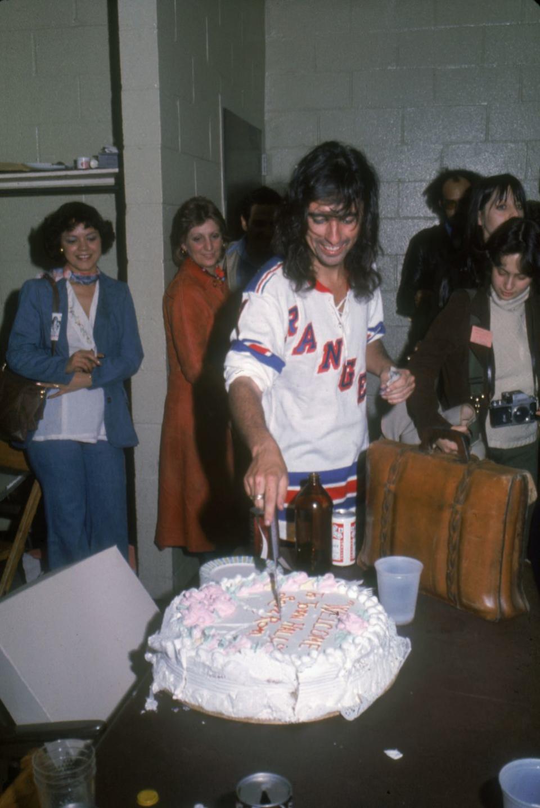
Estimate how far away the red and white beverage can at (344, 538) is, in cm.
166.0
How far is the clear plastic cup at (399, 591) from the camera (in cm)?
143.6
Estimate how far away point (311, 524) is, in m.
1.699
